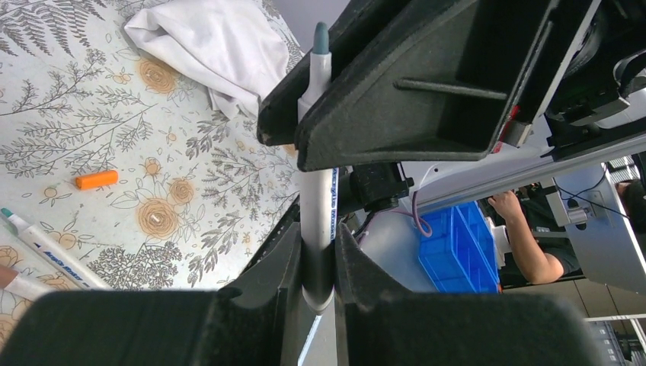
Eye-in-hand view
> What side-to-side motion aligns the claw with the white pen at (32, 235) (centimeters)? Roughly is fine.
Left: 21cm
> Estimate the distance between the camera and the orange cap at (103, 178). (Unit: centimeters) Roughly is fine.
~29cm
> what depth is the white pen at (32, 235) at
(Unit: centimeters) Roughly is fine.
~24cm
